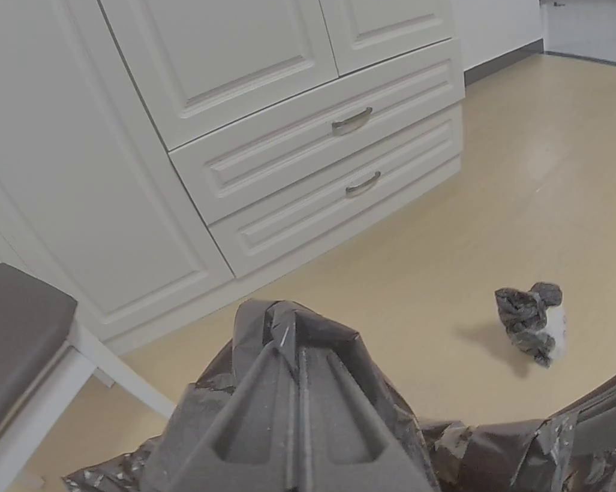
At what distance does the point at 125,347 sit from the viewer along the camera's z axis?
766mm

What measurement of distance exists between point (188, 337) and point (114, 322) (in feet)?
0.63

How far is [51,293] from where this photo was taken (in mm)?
310

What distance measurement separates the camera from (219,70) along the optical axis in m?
0.50

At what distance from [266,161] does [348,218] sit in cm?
31.1

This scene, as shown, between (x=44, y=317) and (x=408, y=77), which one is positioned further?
(x=408, y=77)

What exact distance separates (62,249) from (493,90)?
1.92 metres

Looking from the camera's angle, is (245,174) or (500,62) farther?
(500,62)

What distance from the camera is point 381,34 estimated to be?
1.962ft

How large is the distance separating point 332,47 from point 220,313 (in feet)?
2.35

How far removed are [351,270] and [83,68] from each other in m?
0.74

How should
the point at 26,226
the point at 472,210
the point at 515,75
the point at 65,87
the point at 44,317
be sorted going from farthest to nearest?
1. the point at 515,75
2. the point at 472,210
3. the point at 26,226
4. the point at 65,87
5. the point at 44,317

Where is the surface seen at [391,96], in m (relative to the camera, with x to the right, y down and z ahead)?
(0.208, -0.355, 0.681)

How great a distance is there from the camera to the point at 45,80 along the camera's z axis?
374 millimetres

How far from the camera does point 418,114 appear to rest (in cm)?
74.5

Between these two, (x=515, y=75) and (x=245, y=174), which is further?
(x=515, y=75)

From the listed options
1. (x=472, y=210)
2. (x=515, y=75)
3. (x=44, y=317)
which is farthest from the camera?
(x=515, y=75)

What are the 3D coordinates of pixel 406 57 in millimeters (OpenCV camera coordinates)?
(245, -446, 643)

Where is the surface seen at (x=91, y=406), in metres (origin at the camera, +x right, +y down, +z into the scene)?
(-0.541, 0.437, 0.668)

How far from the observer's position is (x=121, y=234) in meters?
0.59

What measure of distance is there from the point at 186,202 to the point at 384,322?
0.49m

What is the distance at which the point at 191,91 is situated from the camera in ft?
1.65

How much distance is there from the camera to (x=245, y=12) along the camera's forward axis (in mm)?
461
